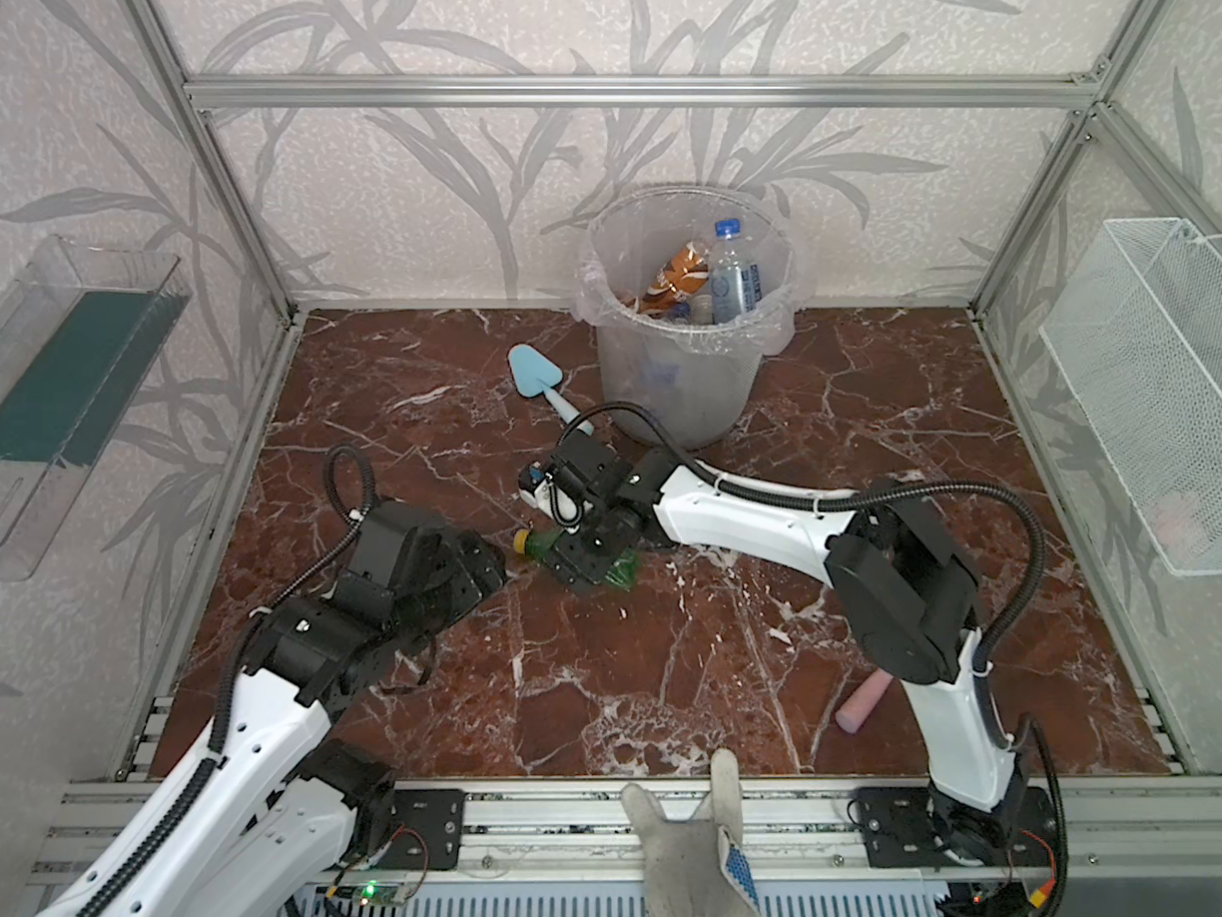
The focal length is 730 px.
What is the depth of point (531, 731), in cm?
81.6
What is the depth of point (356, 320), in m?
1.237
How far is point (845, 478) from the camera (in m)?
1.030
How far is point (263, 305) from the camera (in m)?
1.236
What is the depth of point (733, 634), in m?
0.889
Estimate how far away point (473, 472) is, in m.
1.034
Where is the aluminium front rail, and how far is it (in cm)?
(789, 821), 76.6 cm
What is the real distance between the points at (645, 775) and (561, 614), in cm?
20.1
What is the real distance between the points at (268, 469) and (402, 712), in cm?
40.6
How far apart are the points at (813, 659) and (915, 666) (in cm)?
36.4
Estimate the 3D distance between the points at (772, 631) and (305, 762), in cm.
52.5
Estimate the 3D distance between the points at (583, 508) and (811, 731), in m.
0.351
